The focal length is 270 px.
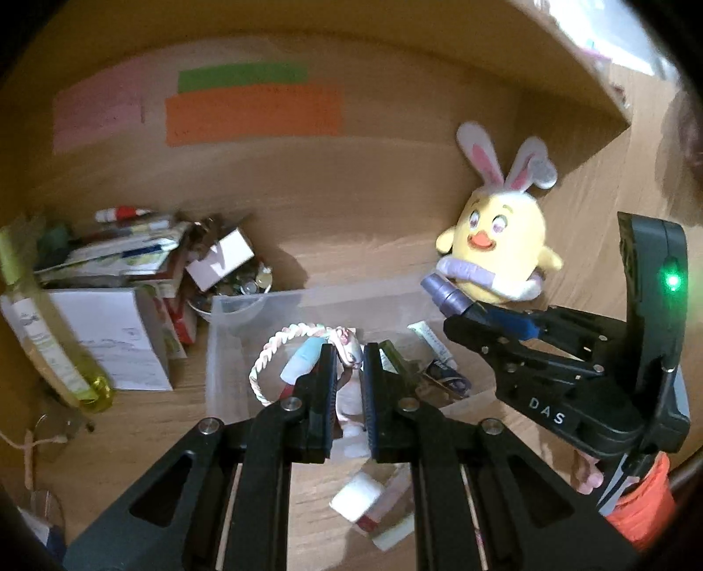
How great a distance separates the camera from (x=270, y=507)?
0.041m

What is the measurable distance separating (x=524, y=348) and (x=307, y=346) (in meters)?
0.213

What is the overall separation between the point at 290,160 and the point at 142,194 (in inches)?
7.48

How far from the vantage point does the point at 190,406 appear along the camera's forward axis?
0.221m

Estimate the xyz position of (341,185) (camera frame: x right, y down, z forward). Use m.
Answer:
(-0.013, -0.131, 0.338)

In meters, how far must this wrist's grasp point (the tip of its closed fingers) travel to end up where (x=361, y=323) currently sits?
0.192

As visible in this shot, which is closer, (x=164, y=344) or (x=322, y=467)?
(x=322, y=467)

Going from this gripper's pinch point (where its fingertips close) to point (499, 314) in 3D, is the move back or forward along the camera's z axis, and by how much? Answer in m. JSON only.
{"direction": "forward", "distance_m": 0.042}

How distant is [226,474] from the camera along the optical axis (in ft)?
0.189

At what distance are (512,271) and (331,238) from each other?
0.260m

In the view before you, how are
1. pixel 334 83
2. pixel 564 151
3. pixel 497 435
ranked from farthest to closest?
pixel 564 151 > pixel 334 83 > pixel 497 435

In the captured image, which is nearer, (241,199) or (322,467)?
(322,467)

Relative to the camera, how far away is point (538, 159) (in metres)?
0.313

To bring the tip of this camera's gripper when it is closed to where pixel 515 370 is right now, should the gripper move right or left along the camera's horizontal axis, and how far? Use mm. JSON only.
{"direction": "right", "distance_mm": 80}

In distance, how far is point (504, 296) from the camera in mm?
321

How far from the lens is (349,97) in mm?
268

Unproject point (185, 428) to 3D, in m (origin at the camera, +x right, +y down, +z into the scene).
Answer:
(-0.162, 0.139, 0.200)

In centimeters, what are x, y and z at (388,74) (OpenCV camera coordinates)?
(4.7, -26.5, 26.0)

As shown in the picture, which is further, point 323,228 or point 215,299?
point 323,228

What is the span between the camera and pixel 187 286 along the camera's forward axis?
265mm

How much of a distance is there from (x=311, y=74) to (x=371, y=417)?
328 millimetres

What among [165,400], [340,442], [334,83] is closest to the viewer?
[340,442]

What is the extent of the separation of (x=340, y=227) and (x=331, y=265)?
0.204ft

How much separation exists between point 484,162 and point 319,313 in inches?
12.83

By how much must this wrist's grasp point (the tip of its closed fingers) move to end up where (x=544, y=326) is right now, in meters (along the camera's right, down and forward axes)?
(0.134, -0.006, 0.021)

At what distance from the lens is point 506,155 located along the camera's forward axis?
0.384 metres

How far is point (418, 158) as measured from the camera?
0.349 m
